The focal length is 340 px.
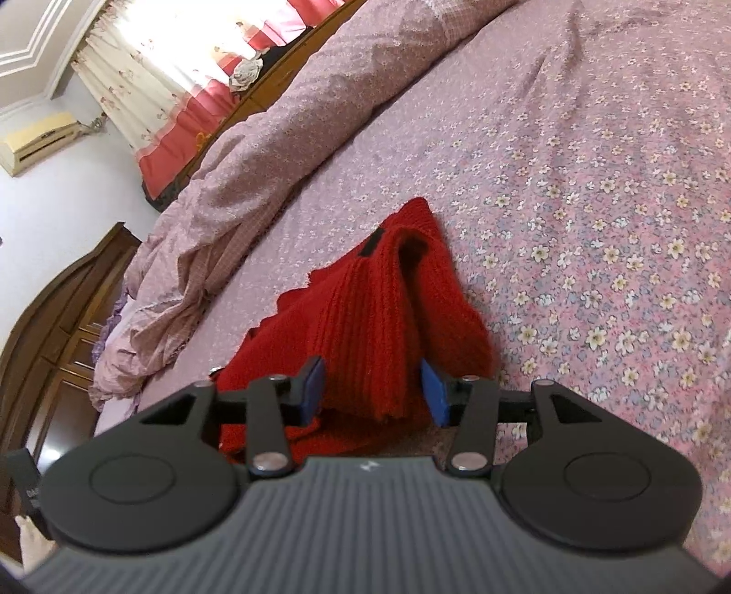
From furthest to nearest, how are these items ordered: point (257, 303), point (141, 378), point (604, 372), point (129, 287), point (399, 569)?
point (129, 287)
point (141, 378)
point (257, 303)
point (604, 372)
point (399, 569)

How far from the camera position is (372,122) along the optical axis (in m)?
0.593

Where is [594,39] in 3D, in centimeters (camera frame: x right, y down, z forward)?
(26.2, -28.6, 25.5)

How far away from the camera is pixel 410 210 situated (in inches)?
10.98

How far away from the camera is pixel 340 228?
1.467ft

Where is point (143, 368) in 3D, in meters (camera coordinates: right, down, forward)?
(-0.692, 0.262, 0.839)

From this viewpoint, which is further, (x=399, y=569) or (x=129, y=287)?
(x=129, y=287)

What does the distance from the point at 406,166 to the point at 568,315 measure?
0.296 m

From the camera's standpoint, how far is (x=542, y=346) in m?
0.172

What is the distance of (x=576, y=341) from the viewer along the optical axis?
15.8 centimetres

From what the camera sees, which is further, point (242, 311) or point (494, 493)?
point (242, 311)

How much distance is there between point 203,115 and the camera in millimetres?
2143

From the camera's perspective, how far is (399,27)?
1.703ft

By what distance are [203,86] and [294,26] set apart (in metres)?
0.862

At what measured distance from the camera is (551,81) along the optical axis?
271mm

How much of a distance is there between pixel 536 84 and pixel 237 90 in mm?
2495

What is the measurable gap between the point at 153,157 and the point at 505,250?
2.814 meters

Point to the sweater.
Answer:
[366,320]
